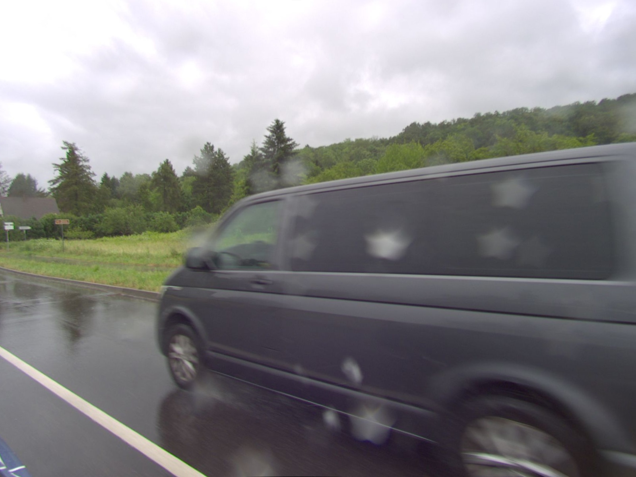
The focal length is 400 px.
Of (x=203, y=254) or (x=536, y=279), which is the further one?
(x=203, y=254)

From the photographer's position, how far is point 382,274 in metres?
11.1

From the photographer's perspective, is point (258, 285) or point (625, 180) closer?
point (258, 285)

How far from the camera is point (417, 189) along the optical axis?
5288cm

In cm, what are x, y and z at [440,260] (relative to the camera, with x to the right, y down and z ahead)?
(361, 65, 1197)

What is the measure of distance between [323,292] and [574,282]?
20.8 ft

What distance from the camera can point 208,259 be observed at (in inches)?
684

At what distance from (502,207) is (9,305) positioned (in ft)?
167

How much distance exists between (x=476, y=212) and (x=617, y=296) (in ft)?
172

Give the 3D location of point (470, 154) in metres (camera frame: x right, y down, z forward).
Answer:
(20.43, -10.93, 54.23)

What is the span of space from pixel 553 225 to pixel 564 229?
4.08 metres

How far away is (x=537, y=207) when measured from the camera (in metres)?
46.1

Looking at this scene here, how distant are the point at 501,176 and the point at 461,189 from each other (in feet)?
64.3

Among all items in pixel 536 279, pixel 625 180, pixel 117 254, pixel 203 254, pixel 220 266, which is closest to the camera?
pixel 536 279

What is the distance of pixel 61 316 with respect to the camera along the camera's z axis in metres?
30.7

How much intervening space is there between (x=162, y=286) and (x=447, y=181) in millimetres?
45283

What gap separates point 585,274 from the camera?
71.8 inches

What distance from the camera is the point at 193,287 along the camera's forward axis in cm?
900

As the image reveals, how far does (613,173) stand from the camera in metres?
51.3

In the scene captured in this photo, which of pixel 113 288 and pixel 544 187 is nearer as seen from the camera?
pixel 113 288

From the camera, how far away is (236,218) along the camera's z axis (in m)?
66.6

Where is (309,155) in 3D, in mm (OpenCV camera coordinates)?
(-64, -584, 2865)

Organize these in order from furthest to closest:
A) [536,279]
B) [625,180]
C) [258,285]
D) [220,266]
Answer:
[625,180] → [220,266] → [258,285] → [536,279]
